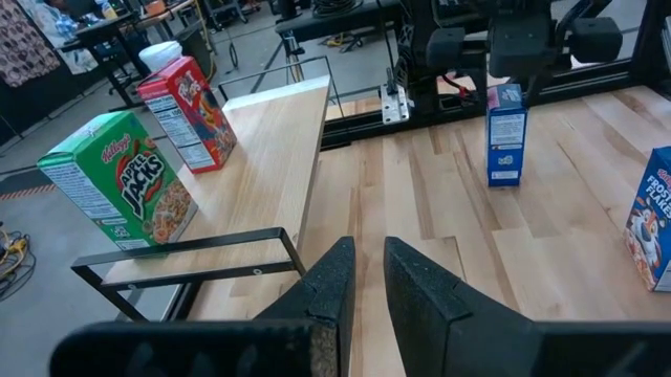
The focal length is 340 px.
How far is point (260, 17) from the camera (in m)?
5.217
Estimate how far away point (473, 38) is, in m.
0.389
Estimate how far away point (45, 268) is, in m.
2.129
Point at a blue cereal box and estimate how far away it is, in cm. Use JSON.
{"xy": [506, 111], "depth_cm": 40.6}
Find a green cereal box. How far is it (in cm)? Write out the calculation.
Position in the image: (108, 168)
Endpoints: (86, 215), (164, 157)
Span in pixels = sqrt((164 - 86)**2 + (215 - 157)**2) = 97 px
Actual span ~ 8.2 cm
Distance from the camera = focal length * actual span / span in pixels = 340 * 8.2 / 97 = 28.7 cm
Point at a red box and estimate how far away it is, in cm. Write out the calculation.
Position in the image: (175, 93)
Endpoints: (162, 69), (221, 164)
Span in pixels = sqrt((221 - 162)**2 + (164 - 69)**2) = 112 px
Actual span ~ 12.5 cm
Distance from the camera = focal length * actual span / span in pixels = 340 * 12.5 / 112 = 37.9 cm
